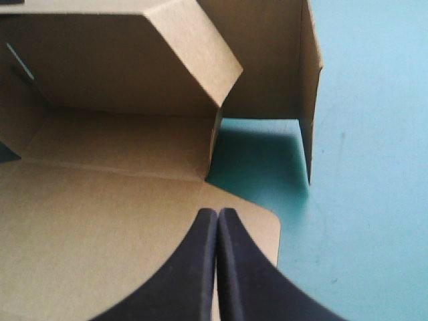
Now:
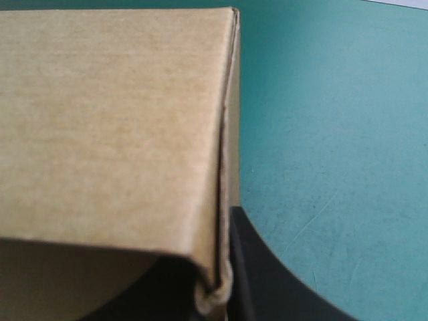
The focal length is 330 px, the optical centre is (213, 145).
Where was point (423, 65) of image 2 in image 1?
[318, 30]
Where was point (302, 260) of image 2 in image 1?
[260, 127]
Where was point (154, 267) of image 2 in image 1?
on the gripper
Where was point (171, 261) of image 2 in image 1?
on the gripper
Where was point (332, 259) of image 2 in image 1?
[274, 124]
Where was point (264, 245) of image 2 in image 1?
on the gripper
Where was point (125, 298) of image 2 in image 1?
on the gripper
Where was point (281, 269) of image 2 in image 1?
on the gripper
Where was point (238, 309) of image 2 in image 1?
on the gripper
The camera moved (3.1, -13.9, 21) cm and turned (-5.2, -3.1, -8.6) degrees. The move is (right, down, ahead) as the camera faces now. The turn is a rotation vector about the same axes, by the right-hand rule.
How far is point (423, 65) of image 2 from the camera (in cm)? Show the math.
Match in image 1: (318, 30)
Lens distortion: small
Without the rotation = (318, 30) rotated by (5.2, 3.1, 8.6) degrees = (361, 12)
Disparity in x = 361 − 423 = -62 px
Pixels from centre = 361 − 213 = 148 px
Depth = (focal length × move right − pixels from centre × move ahead) ÷ disparity = (330 × 3.1 − 148 × 21) ÷ (-62) = (1023 − 3108) ÷ (-62) = -2085 ÷ (-62) = 33.6 cm
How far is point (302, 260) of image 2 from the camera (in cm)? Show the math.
Match in image 1: (260, 127)
Lens distortion: small
Without the rotation = (260, 127) rotated by (5.2, 3.1, 8.6) degrees = (283, 105)
Disparity in y = 105 − 260 = -155 px
Pixels from centre = 105 − 145 = -40 px
Depth = (focal length × move down − pixels from centre × move ahead) ÷ disparity = (330 × (-13.9) − (-40) × 21) ÷ (-155) = (-4587 − (-840)) ÷ (-155) = -3747 ÷ (-155) = 24.2 cm
